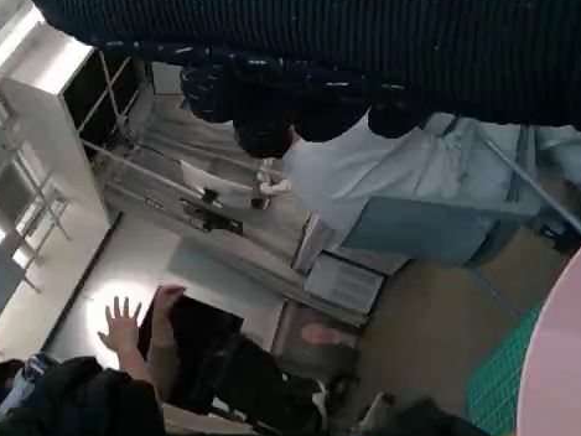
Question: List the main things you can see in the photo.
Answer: People, a raised hand, a chair, desks, dark ribbed material

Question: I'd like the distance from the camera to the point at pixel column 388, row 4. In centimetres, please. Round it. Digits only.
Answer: 8

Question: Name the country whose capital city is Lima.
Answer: Lima is the capital of Peru.

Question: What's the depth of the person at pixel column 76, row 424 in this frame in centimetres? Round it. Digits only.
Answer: 62

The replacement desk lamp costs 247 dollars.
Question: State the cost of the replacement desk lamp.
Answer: 247 dollars

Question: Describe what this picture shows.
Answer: A tilted view of an indoor workspace shows people near desks and equipment, with dark ribbed material across the top and a pink curved object at the right edge.

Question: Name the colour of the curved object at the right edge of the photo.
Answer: Pink

